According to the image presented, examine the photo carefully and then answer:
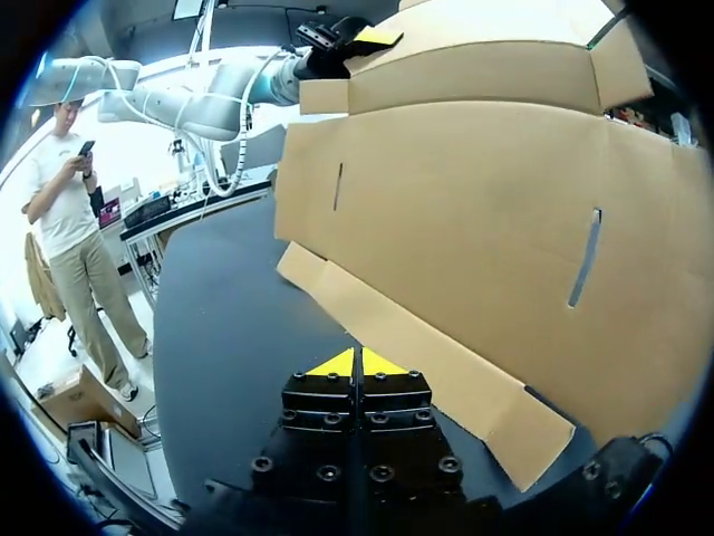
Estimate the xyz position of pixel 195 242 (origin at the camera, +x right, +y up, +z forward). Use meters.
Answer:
(-0.319, 0.050, 0.375)

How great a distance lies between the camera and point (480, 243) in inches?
4.39

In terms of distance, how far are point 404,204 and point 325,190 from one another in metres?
0.098

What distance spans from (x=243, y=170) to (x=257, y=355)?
290.8 cm

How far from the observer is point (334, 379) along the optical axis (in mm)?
87

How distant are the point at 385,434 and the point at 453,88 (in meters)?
0.180

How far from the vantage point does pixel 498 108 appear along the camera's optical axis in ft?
0.292

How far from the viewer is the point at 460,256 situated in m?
0.122

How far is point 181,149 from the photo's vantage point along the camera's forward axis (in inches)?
60.21

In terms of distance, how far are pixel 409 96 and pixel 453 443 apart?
22.0 centimetres

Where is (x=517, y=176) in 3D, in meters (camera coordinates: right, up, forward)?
(0.078, 0.045, 0.090)

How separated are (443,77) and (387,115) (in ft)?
0.178

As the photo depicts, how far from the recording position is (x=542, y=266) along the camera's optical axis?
86 millimetres

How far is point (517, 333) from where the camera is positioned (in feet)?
0.317

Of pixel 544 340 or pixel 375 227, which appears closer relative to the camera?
pixel 544 340

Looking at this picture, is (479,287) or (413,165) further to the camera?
(413,165)

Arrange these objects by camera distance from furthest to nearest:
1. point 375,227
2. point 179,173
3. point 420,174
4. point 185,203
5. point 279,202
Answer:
point 179,173
point 185,203
point 279,202
point 375,227
point 420,174

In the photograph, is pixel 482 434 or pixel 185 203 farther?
pixel 185 203

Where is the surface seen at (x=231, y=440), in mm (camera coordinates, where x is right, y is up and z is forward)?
(-72, -96, 90)

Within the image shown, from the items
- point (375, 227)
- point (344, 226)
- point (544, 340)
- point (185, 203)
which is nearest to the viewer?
point (544, 340)

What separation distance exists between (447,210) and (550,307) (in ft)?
0.255

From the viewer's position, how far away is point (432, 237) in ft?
0.443

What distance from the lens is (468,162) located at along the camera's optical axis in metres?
0.111
